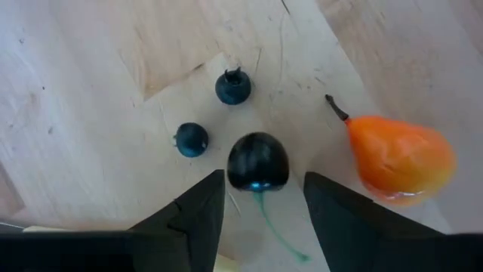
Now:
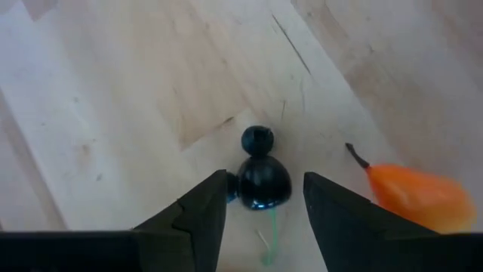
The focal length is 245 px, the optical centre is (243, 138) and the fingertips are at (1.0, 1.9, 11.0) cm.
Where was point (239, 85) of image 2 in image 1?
[212, 29]
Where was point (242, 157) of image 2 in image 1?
[213, 109]
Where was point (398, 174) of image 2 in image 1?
[378, 126]
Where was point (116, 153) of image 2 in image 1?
[70, 103]
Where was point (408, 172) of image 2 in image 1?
[391, 123]
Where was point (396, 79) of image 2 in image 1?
[383, 23]
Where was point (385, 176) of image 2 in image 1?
[365, 129]
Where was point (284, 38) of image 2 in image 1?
out of view
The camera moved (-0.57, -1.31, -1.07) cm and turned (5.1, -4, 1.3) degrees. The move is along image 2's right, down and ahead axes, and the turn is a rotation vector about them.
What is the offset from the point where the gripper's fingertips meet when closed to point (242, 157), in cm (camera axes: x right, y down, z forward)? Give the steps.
Same point in image 1: (213, 109)
Lens distortion: small
With the camera's turn undone = (213, 109) rotated by (-5.1, 4, -1.3) degrees = (230, 132)
Shift in y = 132 - 157 = -25 px
Pixels from centre = 132 - 138 = -6 px
Depth = (focal length * move down - pixels from centre * move ahead) / shift = (245 * (-1.31) - (-6) * (-1.07)) / (-25) = (-320.95 - 6.42) / (-25) = -327.37 / (-25) = 13.1 cm
Right of the camera = (x - centre x) * depth / focal length = (242 - 243) * 13.1 / 245 = -0.1 cm
Down from the camera = (y - centre y) * depth / focal length = (157 - 138) * 13.1 / 245 = 1.0 cm
Offset = (right, down, depth) - fingertips = (-0.1, 1.0, 13.1) - (1.0, 1.9, 11.0) = (-1.1, -0.9, 2.1) cm
Would closing now pinch that exact spot? no
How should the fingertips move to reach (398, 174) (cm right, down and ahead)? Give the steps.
Same point in image 1: (378, 126)
Lens distortion: small
With the camera's turn undone = (378, 126) rotated by (-5.1, 4, -1.3) degrees = (401, 144)
Shift in y = 144 - 174 = -30 px
Pixels from centre = 144 - 138 = 6 px
Depth = (focal length * move down - pixels from centre * move ahead) / shift = (245 * (-1.31) - 6 * (-1.07)) / (-30) = (-320.95 - (-6.42)) / (-30) = -314.53 / (-30) = 10.5 cm
Right of the camera = (x - centre x) * depth / focal length = (398 - 243) * 10.5 / 245 = 6.6 cm
Down from the camera = (y - centre y) * depth / focal length = (174 - 138) * 10.5 / 245 = 1.5 cm
Offset = (right, down, depth) - fingertips = (6.6, 1.5, 10.5) - (1.0, 1.9, 11.0) = (5.6, -0.4, -0.5) cm
Would closing now pinch that exact spot? no
